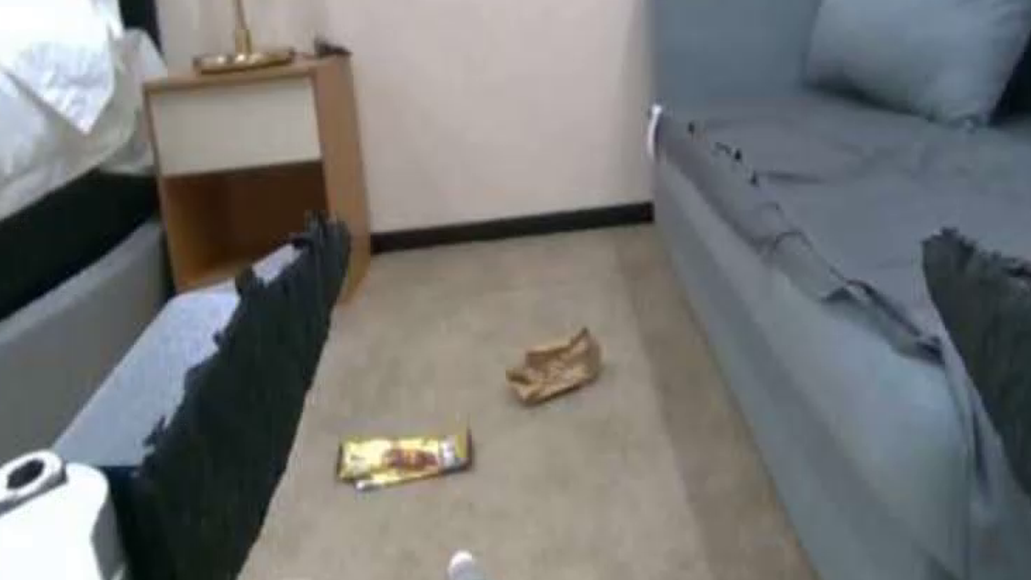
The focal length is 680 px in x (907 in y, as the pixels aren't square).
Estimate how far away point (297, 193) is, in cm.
184.3
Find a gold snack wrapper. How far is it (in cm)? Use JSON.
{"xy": [373, 463], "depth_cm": 106.7}
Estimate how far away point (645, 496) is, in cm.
97.2
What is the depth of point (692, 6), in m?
1.748
